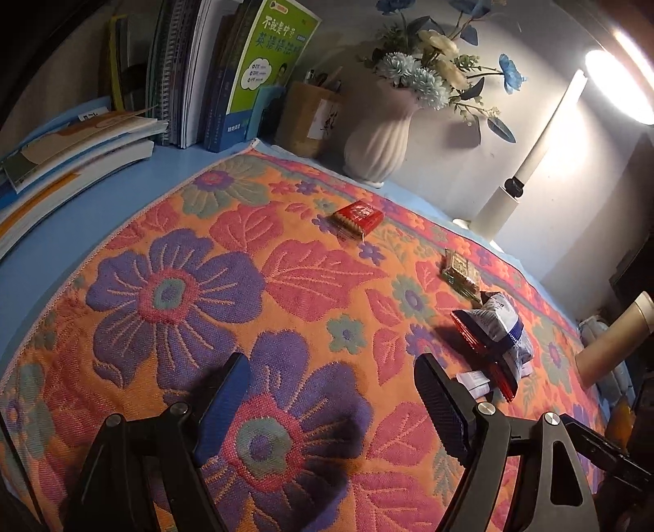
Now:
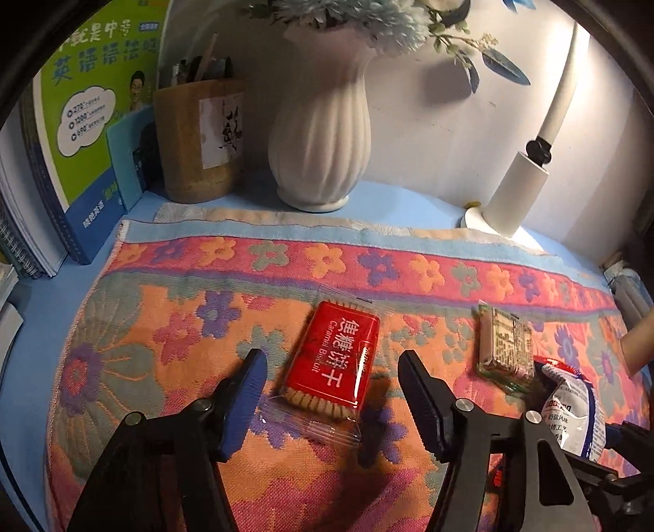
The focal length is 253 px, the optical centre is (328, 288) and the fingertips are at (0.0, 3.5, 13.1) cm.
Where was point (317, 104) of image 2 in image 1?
[382, 125]
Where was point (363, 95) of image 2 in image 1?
[407, 127]
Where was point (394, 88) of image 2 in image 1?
[429, 132]
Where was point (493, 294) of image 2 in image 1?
[456, 249]
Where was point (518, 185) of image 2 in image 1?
[496, 207]
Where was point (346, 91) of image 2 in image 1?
[398, 122]
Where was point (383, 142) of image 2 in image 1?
[414, 163]
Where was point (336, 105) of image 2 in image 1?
[391, 128]
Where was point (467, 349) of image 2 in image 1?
[430, 258]
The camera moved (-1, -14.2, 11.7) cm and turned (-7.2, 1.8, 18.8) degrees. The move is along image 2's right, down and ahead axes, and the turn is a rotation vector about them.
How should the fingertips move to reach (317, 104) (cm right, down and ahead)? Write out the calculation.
In image 1: (382, 125)
Lens distortion: too large to triangulate
Estimated depth: about 15.2 cm
Right of the camera: about -0.8 cm
Down from the camera: about -13.8 cm
From the fingertips = (right, down, depth) - fingertips = (-0.8, -13.8, 15.2) - (0.0, 3.5, 13.1) = (-0.8, -17.3, 2.1) cm
Between the fingers? no
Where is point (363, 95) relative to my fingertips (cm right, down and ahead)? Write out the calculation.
In image 1: (407, 127)
Lens distortion: too large to triangulate
Estimated depth: about 15.9 cm
Right of the camera: about 2.8 cm
Down from the camera: about -15.7 cm
From the fingertips = (right, down, depth) - fingertips = (2.8, -15.7, 15.9) - (0.0, 3.5, 13.1) = (2.8, -19.2, 2.8) cm
Between the fingers? no
